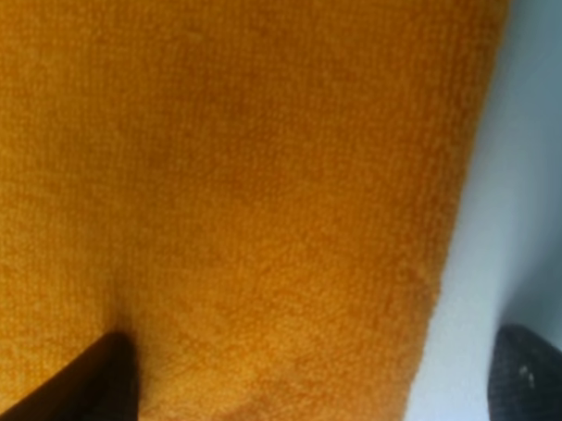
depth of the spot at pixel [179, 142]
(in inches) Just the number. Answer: 4.2
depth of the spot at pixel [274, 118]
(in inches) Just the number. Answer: 4.1
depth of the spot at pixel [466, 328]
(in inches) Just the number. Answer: 4.5
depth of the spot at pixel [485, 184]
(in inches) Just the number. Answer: 4.2
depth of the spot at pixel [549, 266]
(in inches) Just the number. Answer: 4.3
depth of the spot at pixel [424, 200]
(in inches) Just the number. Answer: 4.0
